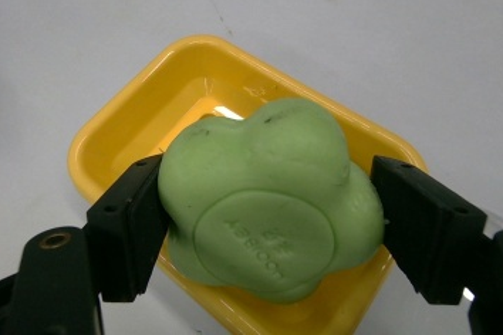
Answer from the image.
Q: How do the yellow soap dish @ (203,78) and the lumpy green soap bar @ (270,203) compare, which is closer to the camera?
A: The lumpy green soap bar
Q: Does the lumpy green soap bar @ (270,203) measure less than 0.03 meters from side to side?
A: Nope
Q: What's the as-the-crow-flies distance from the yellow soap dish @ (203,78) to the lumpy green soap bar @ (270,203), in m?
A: 0.106 meters
